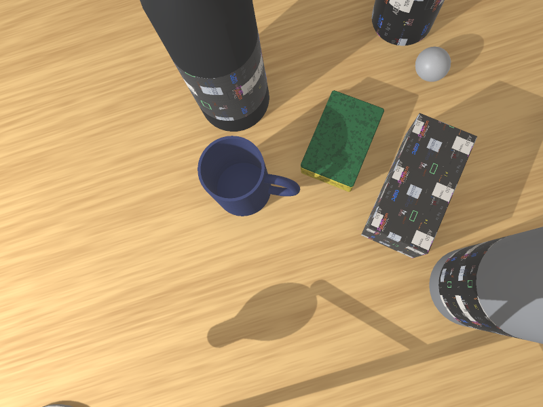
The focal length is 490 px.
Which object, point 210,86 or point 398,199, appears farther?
point 398,199

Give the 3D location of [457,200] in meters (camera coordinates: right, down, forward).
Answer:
(0.219, -0.004, 0.572)

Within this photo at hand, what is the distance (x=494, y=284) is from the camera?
366 mm

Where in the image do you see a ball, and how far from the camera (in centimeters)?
(433, 64), 56.3 centimeters

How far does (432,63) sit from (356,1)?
139 millimetres

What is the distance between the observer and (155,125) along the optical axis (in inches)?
24.15

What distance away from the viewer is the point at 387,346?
1.799 feet

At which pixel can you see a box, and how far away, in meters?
[419,186], 0.504 meters

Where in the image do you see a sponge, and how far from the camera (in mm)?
[341, 140], 558 mm

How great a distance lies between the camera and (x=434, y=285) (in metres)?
0.533

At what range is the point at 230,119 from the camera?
563 mm

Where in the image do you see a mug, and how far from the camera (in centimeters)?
(239, 175), 59.1 centimeters

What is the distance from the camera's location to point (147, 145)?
0.610 meters

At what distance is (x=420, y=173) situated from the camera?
0.506 m

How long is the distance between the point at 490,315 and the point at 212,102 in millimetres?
332

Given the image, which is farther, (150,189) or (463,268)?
(150,189)

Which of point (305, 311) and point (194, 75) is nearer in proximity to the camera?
point (194, 75)

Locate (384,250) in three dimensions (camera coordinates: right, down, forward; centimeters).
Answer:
(13.2, 5.5, 56.7)

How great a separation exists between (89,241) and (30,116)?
185 millimetres

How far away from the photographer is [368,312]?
0.556 metres

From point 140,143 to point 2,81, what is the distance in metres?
0.210
